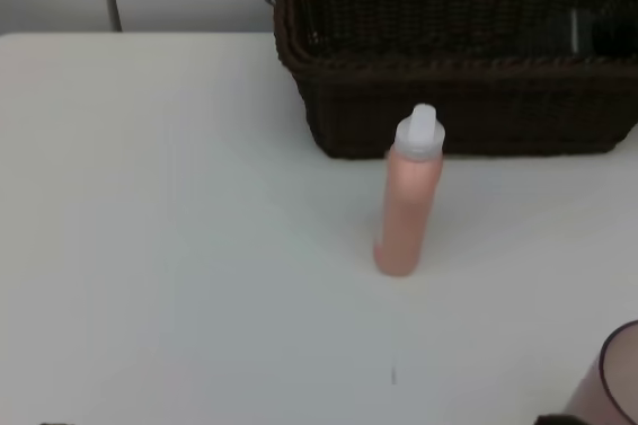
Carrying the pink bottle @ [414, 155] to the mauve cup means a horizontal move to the right in the frame.
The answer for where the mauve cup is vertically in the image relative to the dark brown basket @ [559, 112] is down.
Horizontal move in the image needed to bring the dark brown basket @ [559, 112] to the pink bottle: left.
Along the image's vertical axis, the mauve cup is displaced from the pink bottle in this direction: down.
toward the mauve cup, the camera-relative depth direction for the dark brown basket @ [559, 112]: closer
